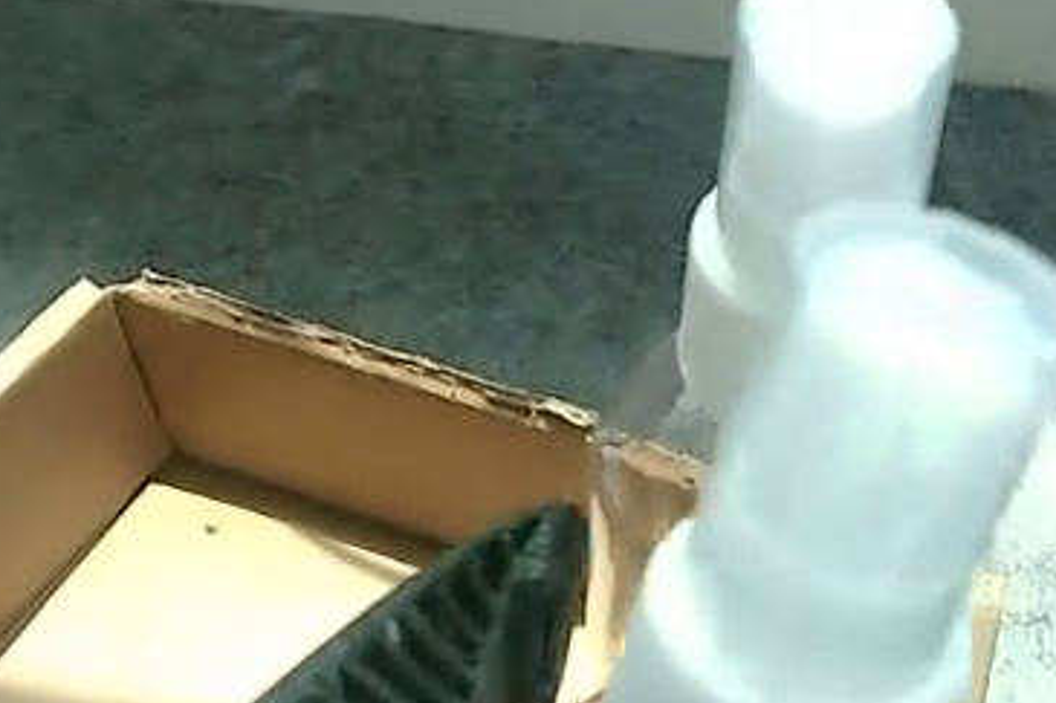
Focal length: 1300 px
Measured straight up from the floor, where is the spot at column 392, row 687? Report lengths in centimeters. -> Approximately 10.7 cm
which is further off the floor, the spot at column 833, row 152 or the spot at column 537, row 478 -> The spot at column 833, row 152
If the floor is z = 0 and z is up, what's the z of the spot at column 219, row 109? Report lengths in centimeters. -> Approximately 0.0 cm
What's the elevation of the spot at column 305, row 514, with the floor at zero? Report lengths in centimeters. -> Approximately 0.0 cm
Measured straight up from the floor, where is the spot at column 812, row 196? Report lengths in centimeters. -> Approximately 13.4 cm
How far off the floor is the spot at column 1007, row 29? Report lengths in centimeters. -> Approximately 1.7 cm
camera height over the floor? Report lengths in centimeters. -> Approximately 19.7 cm
